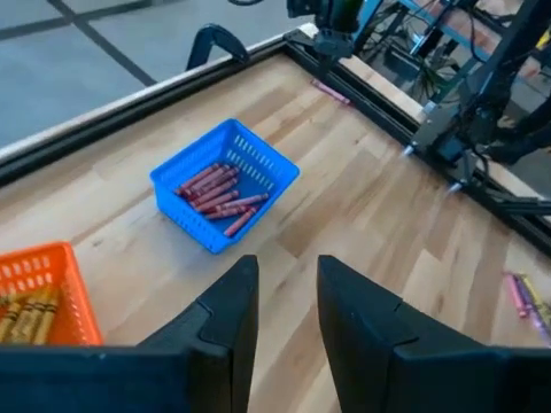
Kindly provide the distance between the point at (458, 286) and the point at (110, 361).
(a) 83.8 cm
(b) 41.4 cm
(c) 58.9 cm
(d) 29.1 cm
(c)
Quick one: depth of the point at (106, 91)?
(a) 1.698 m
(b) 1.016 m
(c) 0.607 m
(a)
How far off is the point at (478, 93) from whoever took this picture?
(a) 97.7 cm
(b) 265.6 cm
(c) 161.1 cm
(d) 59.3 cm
(d)
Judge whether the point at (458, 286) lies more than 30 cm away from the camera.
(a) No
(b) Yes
(b)
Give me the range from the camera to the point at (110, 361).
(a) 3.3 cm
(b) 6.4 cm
(a)
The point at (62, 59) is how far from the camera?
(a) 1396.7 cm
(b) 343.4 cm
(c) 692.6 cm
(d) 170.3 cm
(d)
